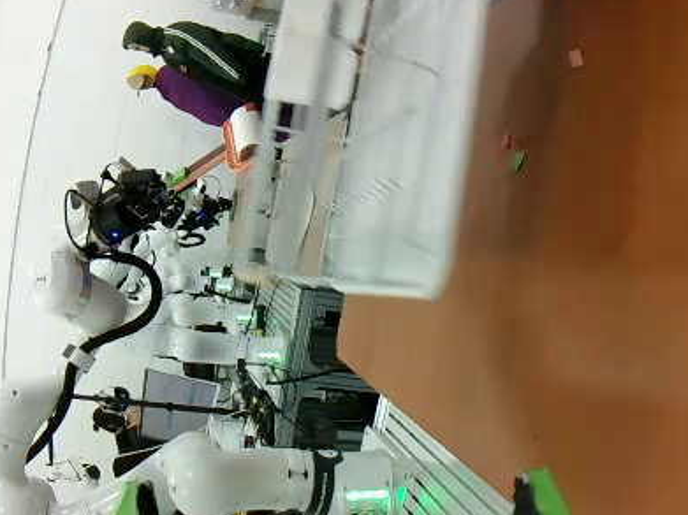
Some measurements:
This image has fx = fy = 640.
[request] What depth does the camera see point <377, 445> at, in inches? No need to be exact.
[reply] Point <377, 445> sits about 48 in away.
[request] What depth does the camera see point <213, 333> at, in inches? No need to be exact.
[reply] Point <213, 333> sits about 120 in away.
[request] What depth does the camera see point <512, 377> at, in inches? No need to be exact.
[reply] Point <512, 377> sits about 27 in away.
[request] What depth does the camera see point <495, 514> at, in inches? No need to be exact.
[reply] Point <495, 514> sits about 32 in away.
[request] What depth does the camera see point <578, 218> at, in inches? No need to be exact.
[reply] Point <578, 218> sits about 24 in away.
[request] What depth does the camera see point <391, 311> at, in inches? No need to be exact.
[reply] Point <391, 311> sits about 44 in away.
